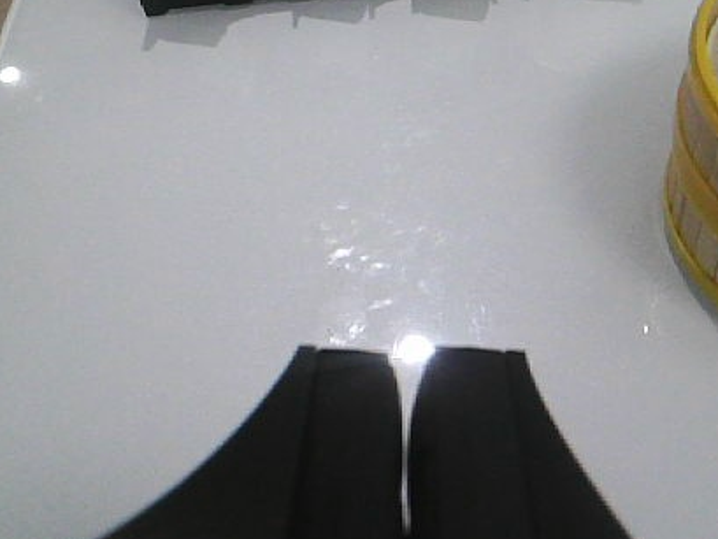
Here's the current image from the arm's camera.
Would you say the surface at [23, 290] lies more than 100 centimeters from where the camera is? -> no
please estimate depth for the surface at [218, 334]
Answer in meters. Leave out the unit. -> 0.518
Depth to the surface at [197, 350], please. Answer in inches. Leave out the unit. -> 20.2
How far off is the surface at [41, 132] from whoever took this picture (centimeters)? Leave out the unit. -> 64.8
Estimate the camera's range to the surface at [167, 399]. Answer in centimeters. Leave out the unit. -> 49.8
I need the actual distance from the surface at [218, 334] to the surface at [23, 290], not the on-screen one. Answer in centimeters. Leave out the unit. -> 13.8
